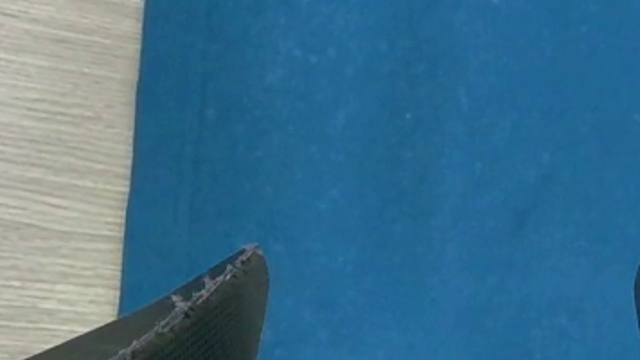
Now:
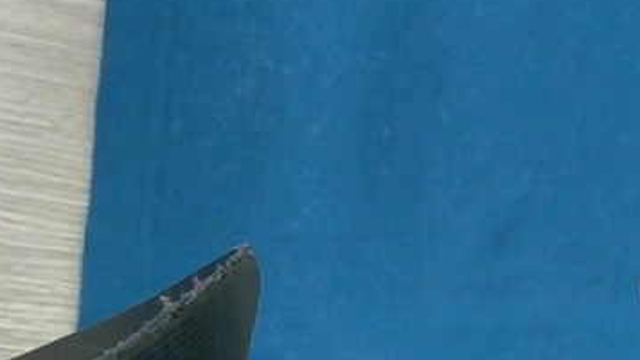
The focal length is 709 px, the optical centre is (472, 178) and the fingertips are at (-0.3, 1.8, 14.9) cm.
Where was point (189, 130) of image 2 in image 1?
[223, 117]
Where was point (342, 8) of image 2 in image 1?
out of view
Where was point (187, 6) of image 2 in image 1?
[220, 0]
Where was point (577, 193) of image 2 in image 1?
[595, 173]
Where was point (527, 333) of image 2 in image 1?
[550, 311]
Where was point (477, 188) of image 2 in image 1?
[497, 170]
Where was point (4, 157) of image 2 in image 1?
[50, 146]
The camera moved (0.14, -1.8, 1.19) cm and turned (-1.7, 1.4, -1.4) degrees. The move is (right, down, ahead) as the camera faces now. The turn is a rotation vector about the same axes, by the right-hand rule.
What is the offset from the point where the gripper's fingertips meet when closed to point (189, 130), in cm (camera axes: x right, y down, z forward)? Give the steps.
Same point in image 1: (223, 117)
Lens distortion: small
Without the rotation = (223, 117) rotated by (1.7, -1.4, 1.4) degrees = (204, 89)
Disparity in y = 89 - 130 = -41 px
Pixels from centre = 89 - 178 = -89 px
Depth = (focal length * move down - pixels from centre * move ahead) / disparity = (709 * (-1.8) - (-89) * 1.19) / (-41) = (-1276.2 - (-105.91)) / (-41) = -1170.29 / (-41) = 28.5 cm
Right of the camera = (x - centre x) * depth / focal length = (189 - 472) * 28.5 / 709 = -11.4 cm
Down from the camera = (y - centre y) * depth / focal length = (130 - 178) * 28.5 / 709 = -1.9 cm
From the fingertips = (right, down, depth) - fingertips = (-11.4, -1.9, 28.5) - (-0.3, 1.8, 14.9) = (-11.1, -3.7, 13.6) cm
Between the fingers? no
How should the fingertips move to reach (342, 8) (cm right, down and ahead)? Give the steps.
Same point in image 1: out of view, so can't triangulate
Depth: about 29.5 cm
Right of the camera = (x - centre x) * depth / focal length = (342 - 472) * 29.5 / 709 = -5.4 cm
Down from the camera = (y - centre y) * depth / focal length = (8 - 178) * 29.5 / 709 = -7.1 cm
From the fingertips = (right, down, depth) - fingertips = (-5.4, -7.1, 29.5) - (-0.3, 1.8, 14.9) = (-5.1, -8.9, 14.6) cm
Between the fingers? no
